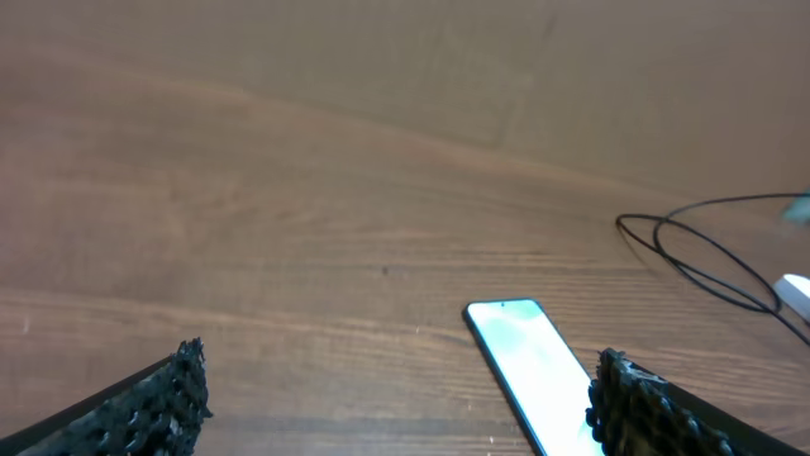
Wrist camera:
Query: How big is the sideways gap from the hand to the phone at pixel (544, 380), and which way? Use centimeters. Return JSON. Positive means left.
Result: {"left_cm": -9.9}
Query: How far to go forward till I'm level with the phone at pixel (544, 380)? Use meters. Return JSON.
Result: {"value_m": 0.144}
